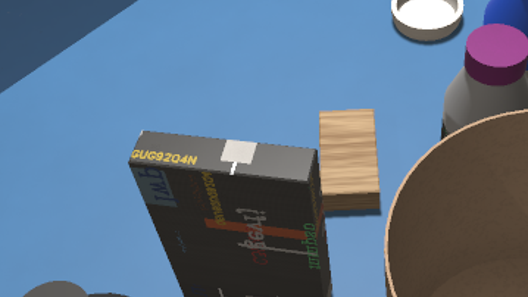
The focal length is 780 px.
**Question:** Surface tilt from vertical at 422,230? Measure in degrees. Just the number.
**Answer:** 5

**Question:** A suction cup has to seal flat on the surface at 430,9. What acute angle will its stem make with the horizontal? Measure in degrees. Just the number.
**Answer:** 90

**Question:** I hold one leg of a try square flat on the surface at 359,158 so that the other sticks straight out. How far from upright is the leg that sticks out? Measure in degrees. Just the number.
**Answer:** 0

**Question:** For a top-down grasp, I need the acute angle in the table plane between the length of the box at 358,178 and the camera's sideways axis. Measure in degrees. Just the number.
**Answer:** 88

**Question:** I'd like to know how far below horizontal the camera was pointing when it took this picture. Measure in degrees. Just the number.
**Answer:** 50

